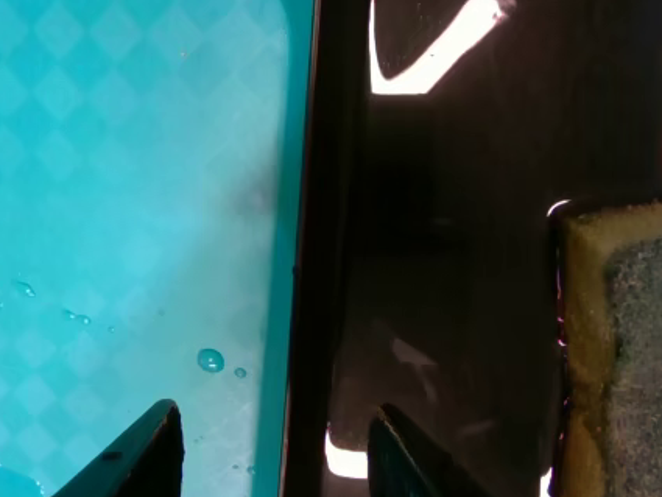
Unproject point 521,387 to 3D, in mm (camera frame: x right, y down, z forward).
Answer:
(50, 37, 142)

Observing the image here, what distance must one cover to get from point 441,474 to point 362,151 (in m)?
0.086

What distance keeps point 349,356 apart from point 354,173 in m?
0.051

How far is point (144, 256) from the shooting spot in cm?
14.6

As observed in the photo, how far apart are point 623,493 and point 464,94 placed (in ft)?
0.334

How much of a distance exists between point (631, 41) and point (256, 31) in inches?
3.54

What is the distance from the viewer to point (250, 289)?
0.145 meters

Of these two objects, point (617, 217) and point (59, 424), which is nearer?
point (617, 217)

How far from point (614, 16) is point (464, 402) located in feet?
0.337

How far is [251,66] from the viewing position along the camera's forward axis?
0.435ft

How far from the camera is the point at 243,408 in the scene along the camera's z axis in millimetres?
152

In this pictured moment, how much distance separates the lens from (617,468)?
12.6 centimetres

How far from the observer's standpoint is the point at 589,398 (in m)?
0.130

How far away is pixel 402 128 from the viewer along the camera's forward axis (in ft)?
0.433

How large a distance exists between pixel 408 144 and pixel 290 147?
0.101ft

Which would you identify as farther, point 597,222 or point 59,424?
point 59,424

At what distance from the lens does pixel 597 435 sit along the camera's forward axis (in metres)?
0.128

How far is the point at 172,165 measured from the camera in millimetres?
140

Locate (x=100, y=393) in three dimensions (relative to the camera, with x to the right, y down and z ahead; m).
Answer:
(-0.074, 0.047, 0.156)

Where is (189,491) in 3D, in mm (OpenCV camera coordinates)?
(-46, 79, 160)
